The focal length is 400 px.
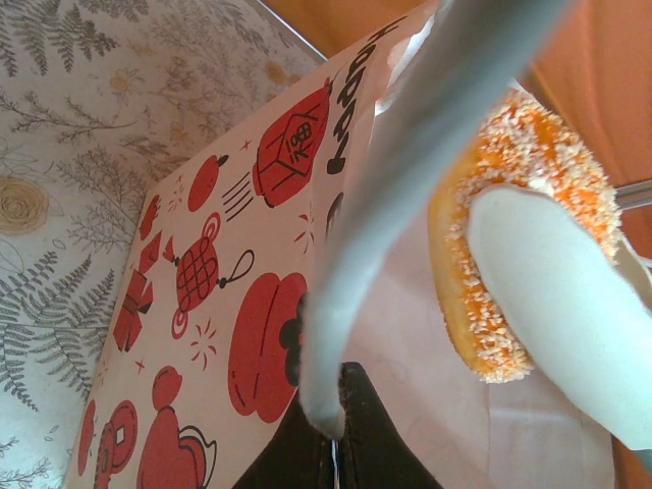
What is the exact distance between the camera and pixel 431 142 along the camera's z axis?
0.343 ft

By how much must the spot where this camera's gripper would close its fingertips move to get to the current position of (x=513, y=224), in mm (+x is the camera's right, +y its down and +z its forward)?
(49, -38, 11)

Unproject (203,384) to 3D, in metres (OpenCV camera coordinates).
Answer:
(-0.048, 0.055, 0.155)

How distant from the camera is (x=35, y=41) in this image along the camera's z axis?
285mm

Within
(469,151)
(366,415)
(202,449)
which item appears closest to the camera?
(366,415)

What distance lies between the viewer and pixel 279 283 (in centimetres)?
13.6

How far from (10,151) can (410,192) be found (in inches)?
11.13

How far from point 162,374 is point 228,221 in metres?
0.078

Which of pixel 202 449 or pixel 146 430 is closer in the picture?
pixel 202 449

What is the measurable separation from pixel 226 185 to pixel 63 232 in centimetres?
15.7

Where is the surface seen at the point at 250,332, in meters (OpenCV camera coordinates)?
(-0.027, 0.032, 0.142)

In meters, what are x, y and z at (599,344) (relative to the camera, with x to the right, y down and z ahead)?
(0.075, 0.028, 0.108)

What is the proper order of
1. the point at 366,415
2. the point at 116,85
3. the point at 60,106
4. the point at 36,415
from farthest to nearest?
the point at 116,85 → the point at 60,106 → the point at 36,415 → the point at 366,415

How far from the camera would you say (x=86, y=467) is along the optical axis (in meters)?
0.222

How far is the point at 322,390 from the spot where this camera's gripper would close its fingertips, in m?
0.022

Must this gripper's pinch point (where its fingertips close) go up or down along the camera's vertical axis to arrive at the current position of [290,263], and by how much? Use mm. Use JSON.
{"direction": "up", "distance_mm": 26}

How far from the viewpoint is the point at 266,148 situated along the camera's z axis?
17.5 cm

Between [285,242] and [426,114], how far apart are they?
0.210ft

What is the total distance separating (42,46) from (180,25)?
130 mm

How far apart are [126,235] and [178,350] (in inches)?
6.23

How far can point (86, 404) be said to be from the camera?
0.842 feet

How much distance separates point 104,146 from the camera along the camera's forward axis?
304 millimetres

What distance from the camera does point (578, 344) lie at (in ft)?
0.359

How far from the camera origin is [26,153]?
26.7 cm

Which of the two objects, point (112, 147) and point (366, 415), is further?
point (112, 147)

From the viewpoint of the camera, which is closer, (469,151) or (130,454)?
(469,151)

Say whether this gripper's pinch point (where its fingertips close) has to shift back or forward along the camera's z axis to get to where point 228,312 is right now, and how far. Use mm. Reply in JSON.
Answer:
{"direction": "forward", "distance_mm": 62}
